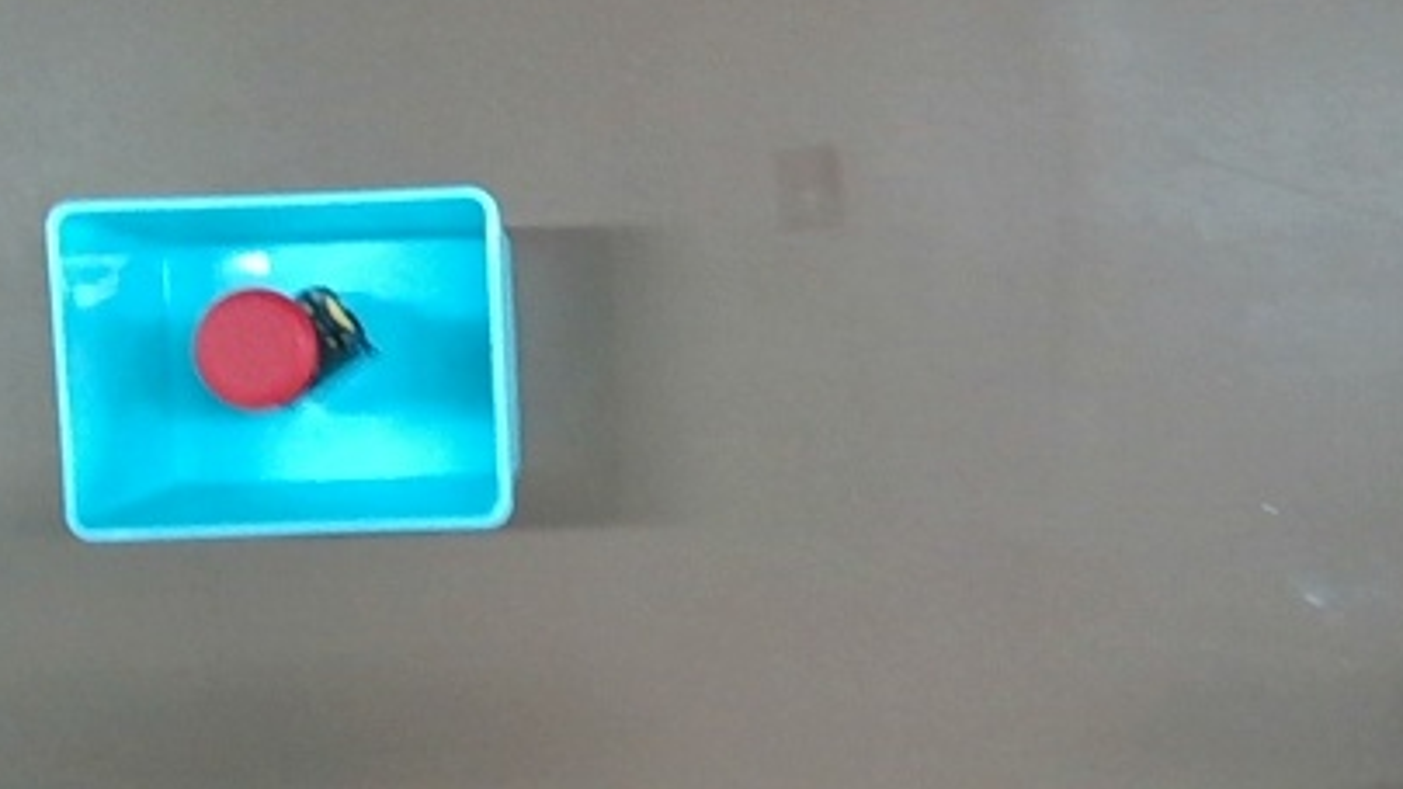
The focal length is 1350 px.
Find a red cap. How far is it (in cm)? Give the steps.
Position in the image: (255, 335)
Opposite edges: (196, 349), (317, 349)
Apparent size = 317 - 196 = 121 px
Physical size: about 3.9 cm
Distance from the camera = focal length * physical size / apparent size = 1350 * 3.9 / 121 = 43.5 cm
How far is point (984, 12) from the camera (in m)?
0.493
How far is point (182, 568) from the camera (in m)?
0.505
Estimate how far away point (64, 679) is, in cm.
50.7
